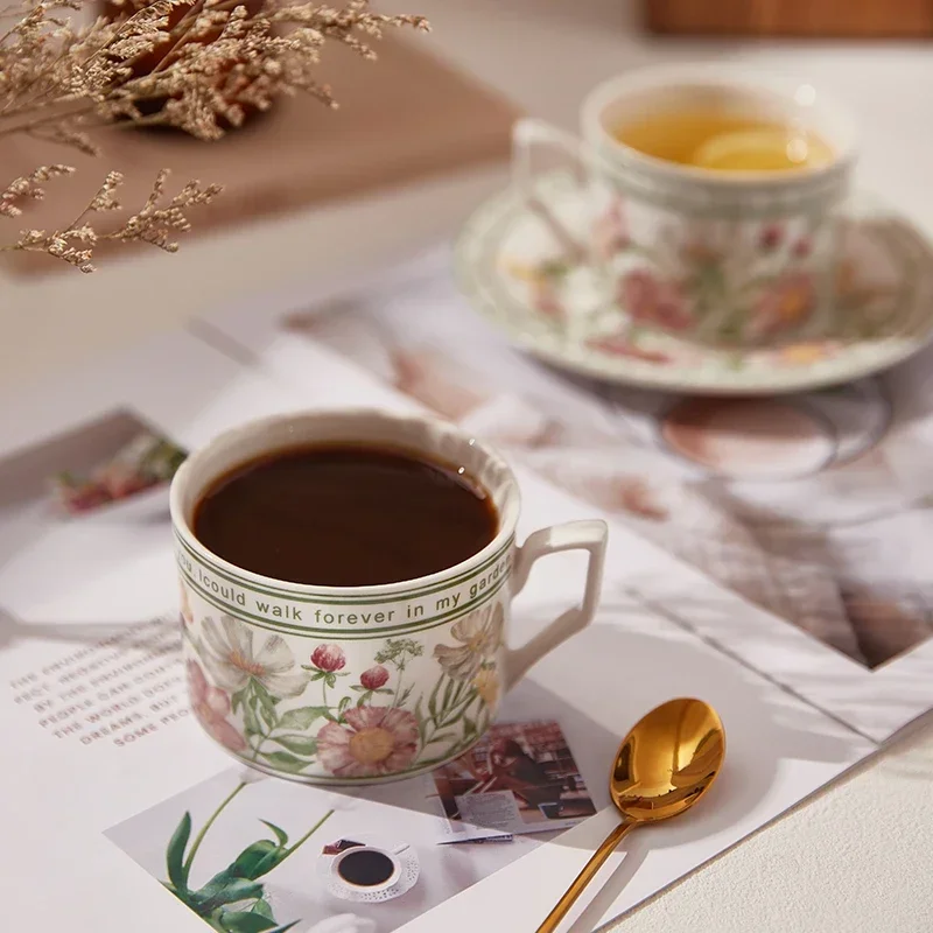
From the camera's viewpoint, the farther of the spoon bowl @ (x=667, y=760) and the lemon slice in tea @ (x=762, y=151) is the lemon slice in tea.
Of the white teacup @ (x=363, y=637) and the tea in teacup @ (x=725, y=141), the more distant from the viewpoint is the tea in teacup.
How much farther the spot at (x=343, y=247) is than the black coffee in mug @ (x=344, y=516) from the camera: 26 cm.
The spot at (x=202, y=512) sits 52 cm from the camera.
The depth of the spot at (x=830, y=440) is 66 cm.
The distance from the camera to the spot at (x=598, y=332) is 69 cm.
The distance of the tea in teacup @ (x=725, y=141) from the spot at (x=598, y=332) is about 8 cm.
